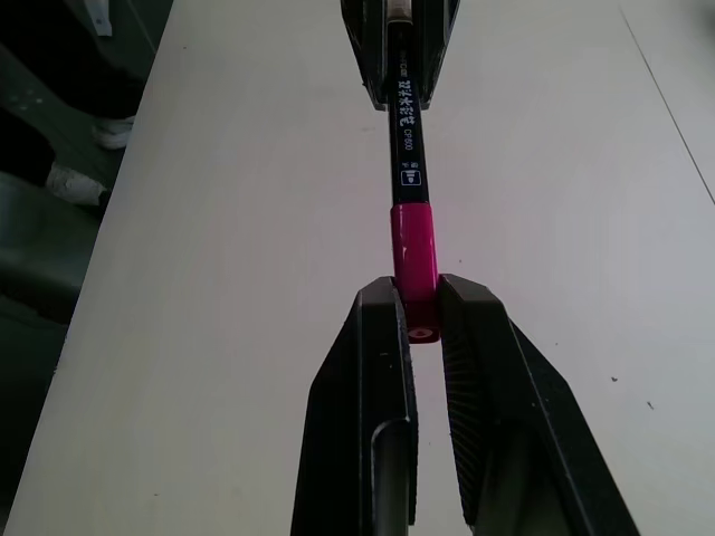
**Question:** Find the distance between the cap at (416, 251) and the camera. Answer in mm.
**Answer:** 99 mm

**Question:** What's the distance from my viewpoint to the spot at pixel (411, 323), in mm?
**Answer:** 98 mm

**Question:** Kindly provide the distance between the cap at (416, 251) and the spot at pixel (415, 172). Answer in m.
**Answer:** 0.022 m

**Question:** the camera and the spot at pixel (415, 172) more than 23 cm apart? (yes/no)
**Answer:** no

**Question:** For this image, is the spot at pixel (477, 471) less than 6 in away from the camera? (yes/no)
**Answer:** yes

